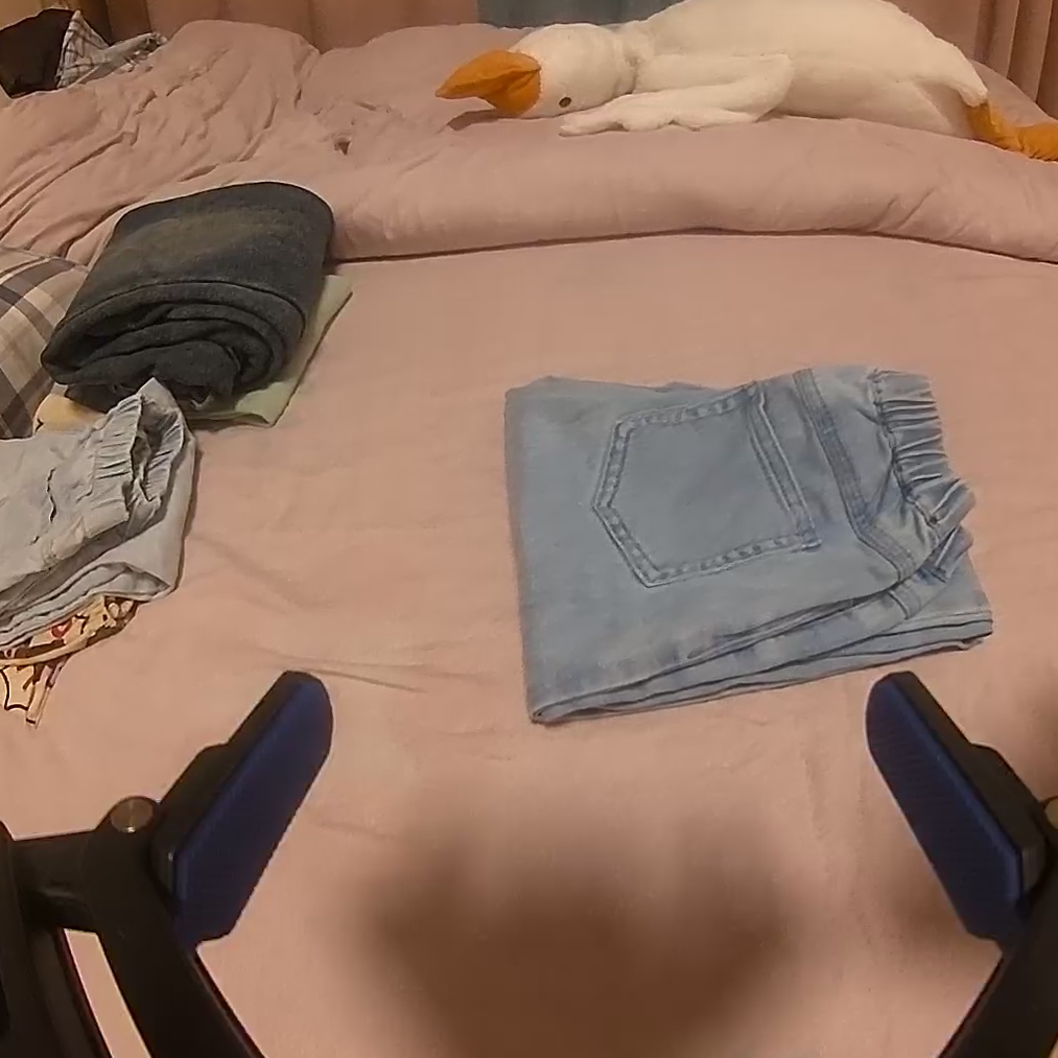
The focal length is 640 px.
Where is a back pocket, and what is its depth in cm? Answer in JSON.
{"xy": [695, 494], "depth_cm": 31.0}
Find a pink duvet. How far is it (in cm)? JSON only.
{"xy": [648, 942], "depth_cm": 19.1}
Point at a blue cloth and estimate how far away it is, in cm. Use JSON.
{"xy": [775, 532], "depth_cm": 29.1}
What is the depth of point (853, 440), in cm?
29.0
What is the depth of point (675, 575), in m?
0.283
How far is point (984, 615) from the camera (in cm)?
26.5
